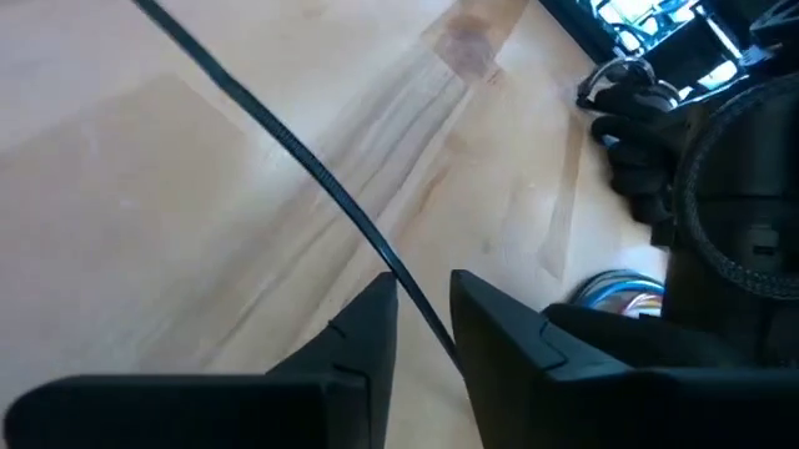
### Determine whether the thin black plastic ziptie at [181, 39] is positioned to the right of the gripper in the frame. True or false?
False

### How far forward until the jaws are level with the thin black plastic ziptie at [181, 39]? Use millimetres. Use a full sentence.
Along where the gripper points, the separation between its tips and the thin black plastic ziptie at [181, 39] is 59 mm.

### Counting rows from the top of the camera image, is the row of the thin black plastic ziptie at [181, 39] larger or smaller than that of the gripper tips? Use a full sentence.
The row number is smaller for the thin black plastic ziptie at [181, 39].

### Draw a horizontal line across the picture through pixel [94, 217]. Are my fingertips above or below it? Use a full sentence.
In the picture, the fingertips are below pixel [94, 217].

